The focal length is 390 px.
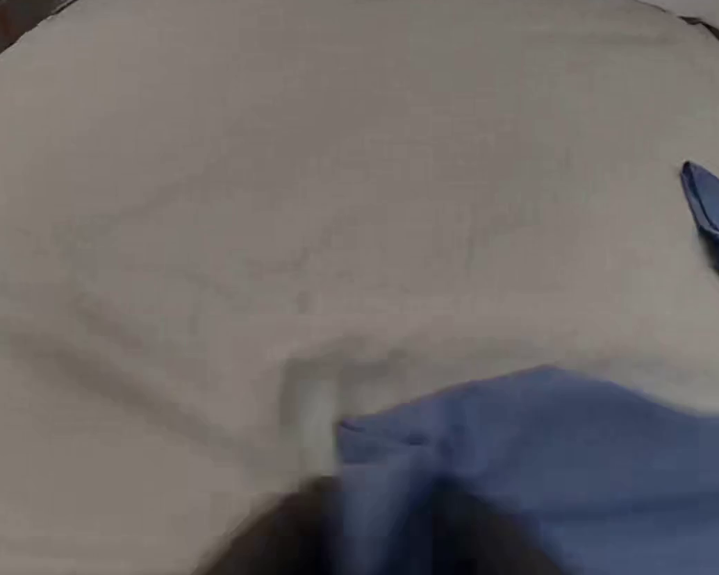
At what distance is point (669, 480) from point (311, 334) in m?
0.139

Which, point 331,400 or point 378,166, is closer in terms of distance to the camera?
point 331,400

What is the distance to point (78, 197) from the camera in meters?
0.185

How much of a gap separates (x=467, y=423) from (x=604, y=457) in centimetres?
5.0

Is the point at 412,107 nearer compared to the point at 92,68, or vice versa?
the point at 412,107

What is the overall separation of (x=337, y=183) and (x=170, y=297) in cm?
8.9

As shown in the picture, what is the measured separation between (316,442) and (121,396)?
73 mm

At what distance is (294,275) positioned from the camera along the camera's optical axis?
150 millimetres

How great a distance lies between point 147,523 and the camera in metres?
0.098

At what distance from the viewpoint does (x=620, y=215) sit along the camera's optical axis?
173mm

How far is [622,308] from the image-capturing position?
0.140 metres

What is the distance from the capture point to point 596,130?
8.71 inches

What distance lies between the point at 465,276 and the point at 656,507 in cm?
11.3

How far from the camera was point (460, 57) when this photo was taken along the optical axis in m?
0.273

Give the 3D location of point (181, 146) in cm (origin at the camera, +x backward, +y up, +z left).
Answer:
(-20.3, 8.1, 10.1)

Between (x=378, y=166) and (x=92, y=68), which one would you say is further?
(x=92, y=68)

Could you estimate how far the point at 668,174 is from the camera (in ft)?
0.656

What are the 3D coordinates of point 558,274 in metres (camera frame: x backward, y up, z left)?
(-0.150, 0.006, -0.082)

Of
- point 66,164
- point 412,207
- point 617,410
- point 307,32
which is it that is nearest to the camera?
point 617,410

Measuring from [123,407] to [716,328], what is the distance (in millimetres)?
252

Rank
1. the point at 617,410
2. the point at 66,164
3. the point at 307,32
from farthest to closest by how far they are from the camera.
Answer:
the point at 307,32 > the point at 66,164 > the point at 617,410

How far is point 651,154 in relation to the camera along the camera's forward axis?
21.2 centimetres

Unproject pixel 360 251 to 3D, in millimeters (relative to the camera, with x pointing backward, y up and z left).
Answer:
(-156, 14, 0)
